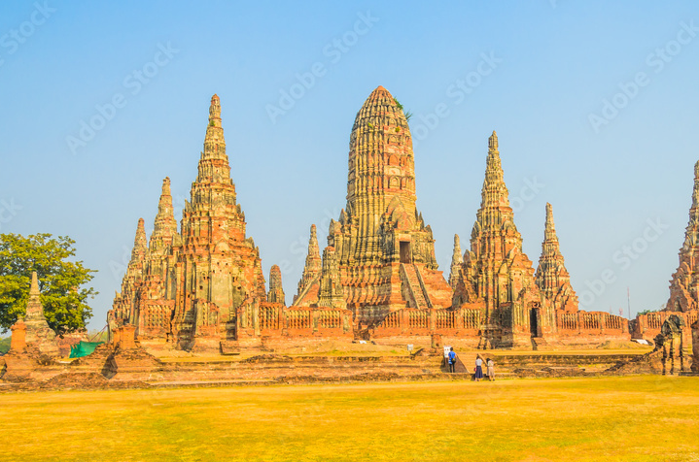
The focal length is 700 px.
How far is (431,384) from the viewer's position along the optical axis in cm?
2389

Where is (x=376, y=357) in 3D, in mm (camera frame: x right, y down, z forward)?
(1264, 5873, 31981)

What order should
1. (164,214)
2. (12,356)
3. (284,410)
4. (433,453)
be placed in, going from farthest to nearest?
(164,214)
(12,356)
(284,410)
(433,453)

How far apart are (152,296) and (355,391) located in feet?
120

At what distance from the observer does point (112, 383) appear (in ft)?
76.7

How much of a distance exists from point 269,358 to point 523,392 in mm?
14894

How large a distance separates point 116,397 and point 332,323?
27.3m

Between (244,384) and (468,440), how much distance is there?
1462 cm

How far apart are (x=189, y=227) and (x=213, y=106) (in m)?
9.81

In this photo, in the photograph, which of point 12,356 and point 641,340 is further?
point 641,340

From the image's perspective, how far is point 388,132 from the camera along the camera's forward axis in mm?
62538

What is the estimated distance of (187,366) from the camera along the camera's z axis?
27671 millimetres

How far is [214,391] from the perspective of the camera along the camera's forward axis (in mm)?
21897

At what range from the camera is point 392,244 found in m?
58.0

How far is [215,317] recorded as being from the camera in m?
45.0

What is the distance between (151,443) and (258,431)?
1.87 metres

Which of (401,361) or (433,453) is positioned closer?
(433,453)

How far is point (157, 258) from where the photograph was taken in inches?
2561

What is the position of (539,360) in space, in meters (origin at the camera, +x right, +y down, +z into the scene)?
(8.89, 6.09, 32.12)

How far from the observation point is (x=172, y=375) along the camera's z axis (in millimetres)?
24952

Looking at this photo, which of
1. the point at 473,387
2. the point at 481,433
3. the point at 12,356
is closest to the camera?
the point at 481,433

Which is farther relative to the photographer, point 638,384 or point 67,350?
point 67,350

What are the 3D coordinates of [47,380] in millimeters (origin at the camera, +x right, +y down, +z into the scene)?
(-9809, 4893, 22886)
